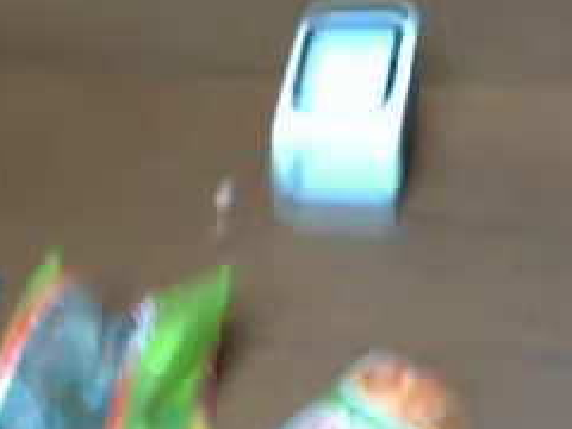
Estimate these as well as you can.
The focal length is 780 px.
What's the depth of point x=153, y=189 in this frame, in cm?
62 centimetres
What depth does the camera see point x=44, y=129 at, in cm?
73 centimetres
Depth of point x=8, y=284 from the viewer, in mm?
568 millimetres
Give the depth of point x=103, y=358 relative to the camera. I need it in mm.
449 millimetres
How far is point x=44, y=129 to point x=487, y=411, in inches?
19 inches
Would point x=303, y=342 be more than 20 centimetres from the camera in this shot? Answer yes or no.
yes
